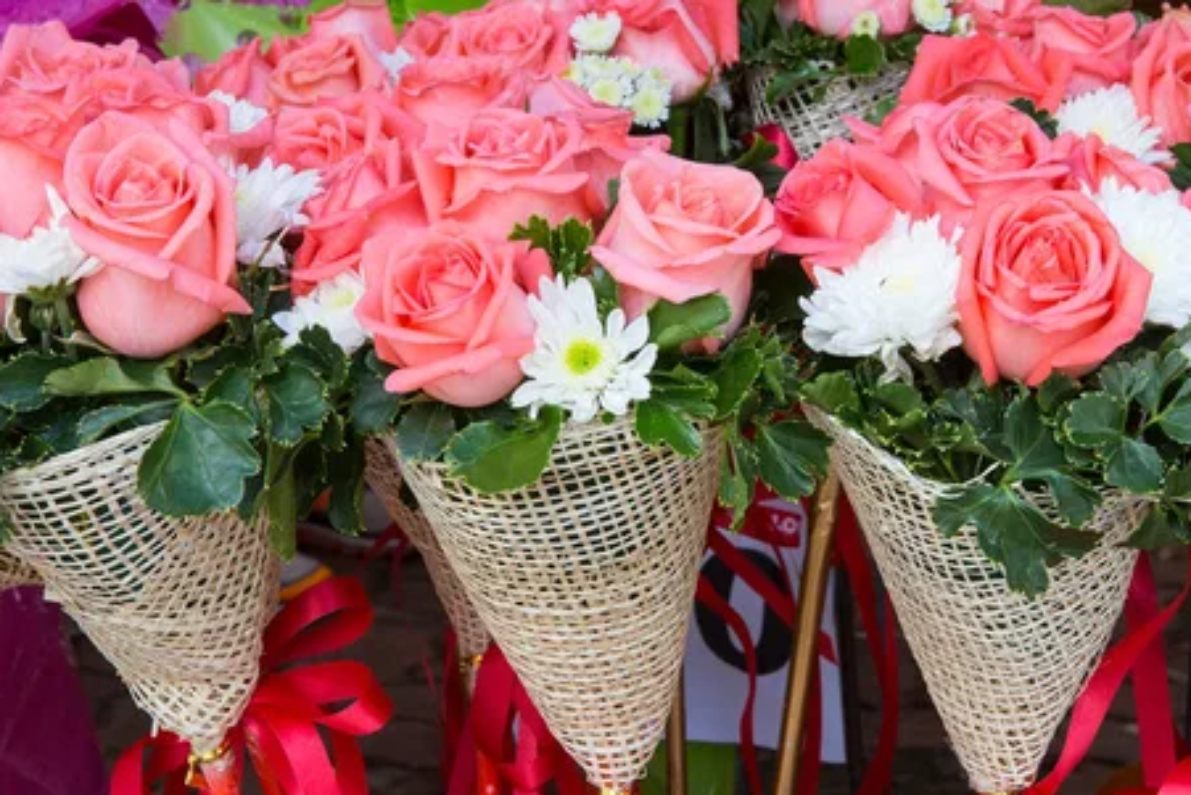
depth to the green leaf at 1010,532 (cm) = 82.1
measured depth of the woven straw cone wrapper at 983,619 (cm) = 90.7
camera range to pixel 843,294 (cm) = 84.6
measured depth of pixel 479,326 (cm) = 81.2
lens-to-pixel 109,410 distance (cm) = 82.7
